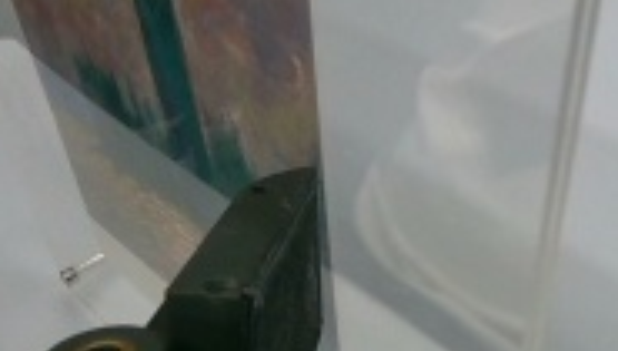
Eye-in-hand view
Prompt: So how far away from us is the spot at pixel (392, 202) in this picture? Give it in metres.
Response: 0.129 m

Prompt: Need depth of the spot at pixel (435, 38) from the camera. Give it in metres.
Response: 0.104 m

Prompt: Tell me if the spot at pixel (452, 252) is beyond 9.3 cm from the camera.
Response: yes

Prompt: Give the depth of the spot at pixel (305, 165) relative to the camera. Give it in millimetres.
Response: 143 mm

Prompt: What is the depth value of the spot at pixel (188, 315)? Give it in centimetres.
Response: 7.4 cm

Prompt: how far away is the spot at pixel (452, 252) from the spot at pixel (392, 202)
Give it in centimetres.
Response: 1.4 cm

